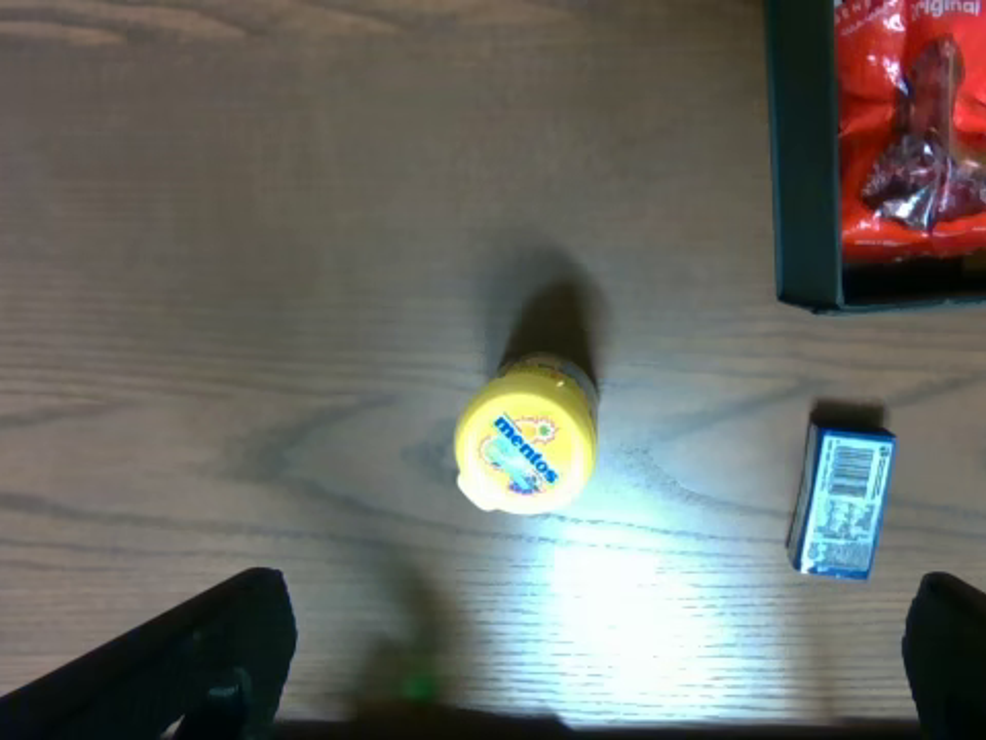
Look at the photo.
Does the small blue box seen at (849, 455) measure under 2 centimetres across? no
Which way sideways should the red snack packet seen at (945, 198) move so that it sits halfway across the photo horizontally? left
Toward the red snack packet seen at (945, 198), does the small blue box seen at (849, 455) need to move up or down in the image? up
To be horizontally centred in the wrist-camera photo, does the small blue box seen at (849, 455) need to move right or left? left
